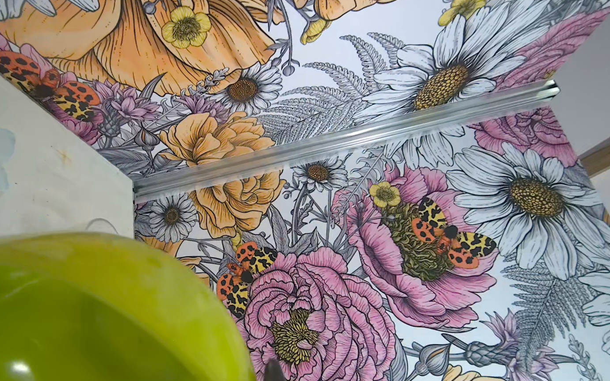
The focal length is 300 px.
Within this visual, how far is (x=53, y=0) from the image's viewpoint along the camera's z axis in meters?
0.31

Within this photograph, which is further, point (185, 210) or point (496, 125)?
point (496, 125)

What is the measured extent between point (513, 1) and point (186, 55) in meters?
0.51

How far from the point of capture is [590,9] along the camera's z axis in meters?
0.60

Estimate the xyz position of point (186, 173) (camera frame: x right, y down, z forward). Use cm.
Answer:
(-29.0, -3.8, 68.6)

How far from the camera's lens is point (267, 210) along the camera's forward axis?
0.69 metres

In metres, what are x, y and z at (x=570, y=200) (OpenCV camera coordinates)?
(0.513, 0.024, 0.690)

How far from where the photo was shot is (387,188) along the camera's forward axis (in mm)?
703

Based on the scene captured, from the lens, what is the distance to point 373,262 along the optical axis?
64.5 cm

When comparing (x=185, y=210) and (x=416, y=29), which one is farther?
(x=185, y=210)

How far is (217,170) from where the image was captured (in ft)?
2.29

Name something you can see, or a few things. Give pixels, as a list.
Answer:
- bowl (24, 368)

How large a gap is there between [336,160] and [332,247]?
0.642 ft

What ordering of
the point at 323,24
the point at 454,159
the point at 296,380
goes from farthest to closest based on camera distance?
1. the point at 454,159
2. the point at 296,380
3. the point at 323,24

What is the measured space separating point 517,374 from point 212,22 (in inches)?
28.95

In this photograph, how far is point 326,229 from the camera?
2.194 ft

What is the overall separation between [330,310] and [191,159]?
433mm

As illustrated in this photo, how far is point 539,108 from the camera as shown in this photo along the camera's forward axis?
765mm
